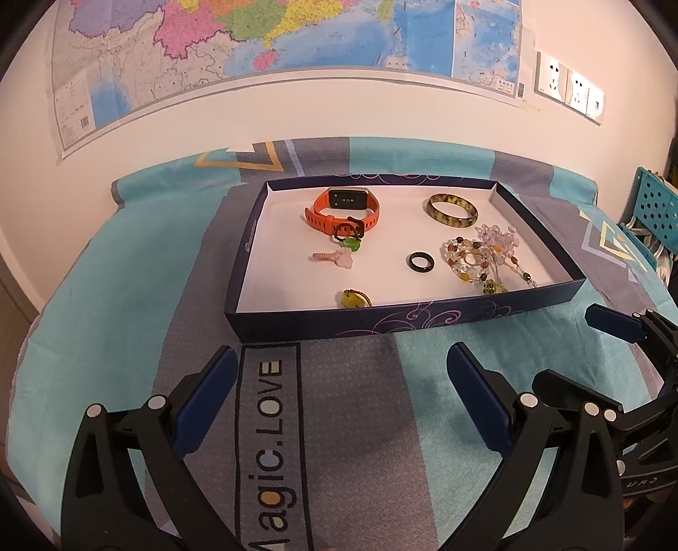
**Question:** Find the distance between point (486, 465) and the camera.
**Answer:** 101 mm

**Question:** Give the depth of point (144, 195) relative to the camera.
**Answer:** 347 mm

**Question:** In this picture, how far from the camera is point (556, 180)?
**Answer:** 380 mm

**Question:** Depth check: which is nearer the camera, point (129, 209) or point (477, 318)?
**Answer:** point (477, 318)

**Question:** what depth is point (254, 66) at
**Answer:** 270 mm

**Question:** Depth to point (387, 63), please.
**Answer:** 281 mm

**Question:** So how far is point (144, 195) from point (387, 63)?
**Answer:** 448 mm

